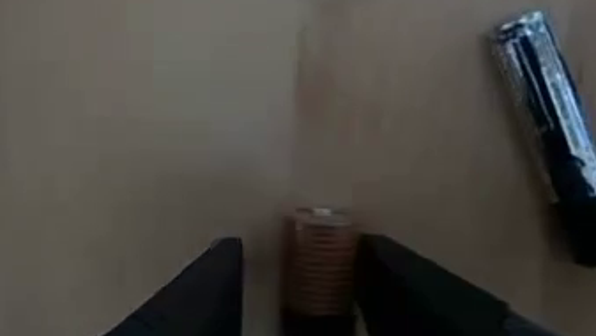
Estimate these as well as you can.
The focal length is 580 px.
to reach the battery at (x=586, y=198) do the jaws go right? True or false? true
